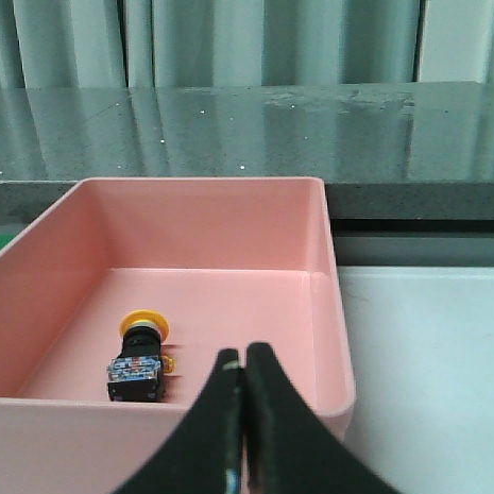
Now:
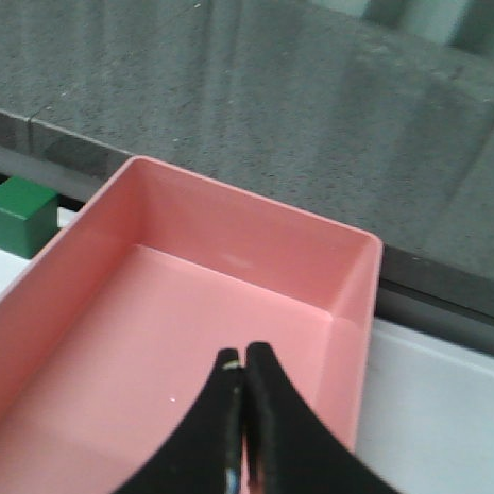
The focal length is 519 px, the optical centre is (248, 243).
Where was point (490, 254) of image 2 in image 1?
[421, 171]
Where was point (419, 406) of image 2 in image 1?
[410, 313]
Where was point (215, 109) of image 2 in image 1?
[150, 148]
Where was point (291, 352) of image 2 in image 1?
[277, 303]
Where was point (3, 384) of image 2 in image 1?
[0, 368]
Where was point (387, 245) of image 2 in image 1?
[329, 184]
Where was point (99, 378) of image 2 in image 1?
[97, 362]
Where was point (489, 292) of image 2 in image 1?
[431, 196]
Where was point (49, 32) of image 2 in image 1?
out of view
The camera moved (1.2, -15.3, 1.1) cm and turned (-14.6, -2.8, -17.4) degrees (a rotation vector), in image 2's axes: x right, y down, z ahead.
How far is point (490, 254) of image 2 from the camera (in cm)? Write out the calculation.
Same point in image 1: (421, 171)
Lens distortion: small
With the camera's turn undone = (421, 171) rotated by (14.6, 2.8, 17.4) degrees = (496, 93)
Parallax in y = 93 - 254 = -161 px
Pixels from centre = 93 - 243 = -150 px
Depth = (focal length · move down - pixels from centre · move ahead) / parallax = (519 · (-15.3) - (-150) · 1.1) / (-161) = (-7940.7 - (-165)) / (-161) = -7775.7 / (-161) = 48.3 cm
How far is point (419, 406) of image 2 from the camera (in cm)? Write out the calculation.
Same point in image 1: (410, 313)
Lens distortion: small
With the camera's turn undone = (410, 313) rotated by (14.6, 2.8, 17.4) degrees = (427, 231)
Parallax in y = 231 - 406 = -175 px
Pixels from centre = 231 - 243 = -12 px
Depth = (focal length · move down - pixels from centre · move ahead) / parallax = (519 · (-15.3) - (-12) · 1.1) / (-175) = (-7940.7 - (-13.2)) / (-175) = -7927.5 / (-175) = 45.3 cm
